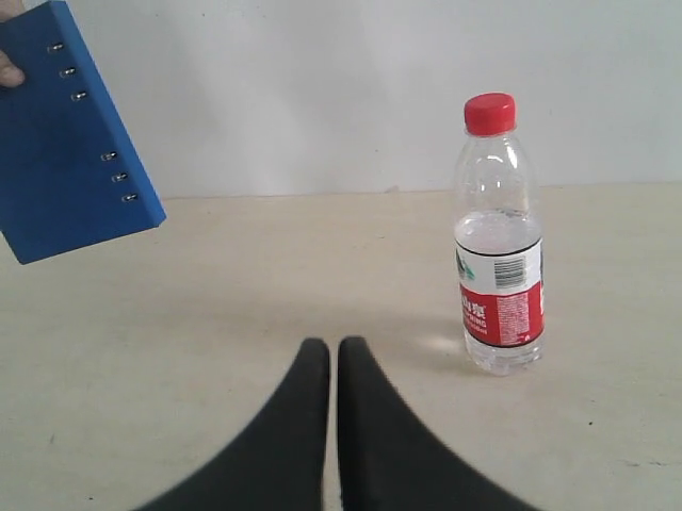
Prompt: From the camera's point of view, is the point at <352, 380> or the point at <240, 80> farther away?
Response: the point at <240, 80>

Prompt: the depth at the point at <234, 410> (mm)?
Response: approx. 463 mm

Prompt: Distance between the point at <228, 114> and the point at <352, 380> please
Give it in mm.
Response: approx. 731 mm

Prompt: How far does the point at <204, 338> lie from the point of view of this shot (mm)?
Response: approx. 563 mm

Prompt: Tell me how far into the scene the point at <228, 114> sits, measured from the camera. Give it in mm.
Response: approx. 777 mm

